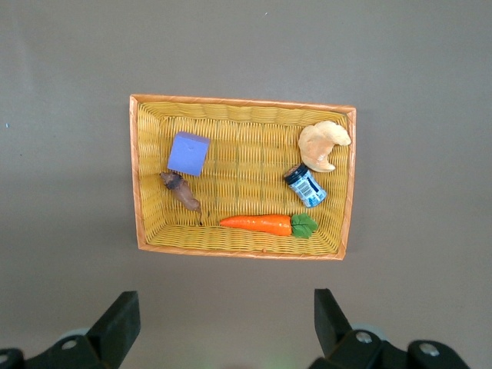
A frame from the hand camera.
<question>the yellow tray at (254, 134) less than 0.26 meters from the end effector fingertips
Answer in JSON.</question>
<answer>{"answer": false}</answer>
<question>How far must you still advance to be level with the orange carrot (m)? Answer in JSON.</question>
<answer>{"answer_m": 0.415}</answer>
<question>How much lateral travel brings the tool tip in line with the orange carrot (m)? Answer in JSON. Positive means right.</question>
<answer>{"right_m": 0.074}</answer>
